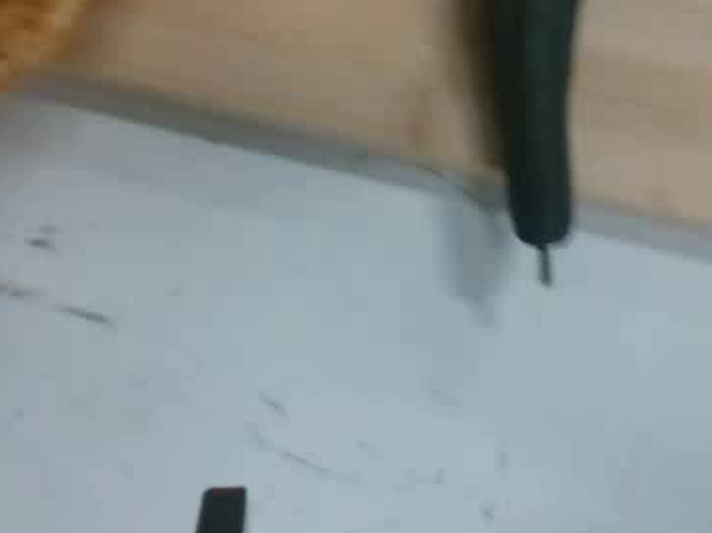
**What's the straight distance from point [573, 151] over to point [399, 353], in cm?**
Around 8.6 cm.

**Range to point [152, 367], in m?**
Roughly 0.375 m.

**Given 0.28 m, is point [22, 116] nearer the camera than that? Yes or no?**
No

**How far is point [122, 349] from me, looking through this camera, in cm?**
Estimated at 37.5 cm.

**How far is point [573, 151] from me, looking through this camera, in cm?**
Point [573, 151] sits about 38.9 cm away.

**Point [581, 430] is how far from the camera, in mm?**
Around 384 mm.

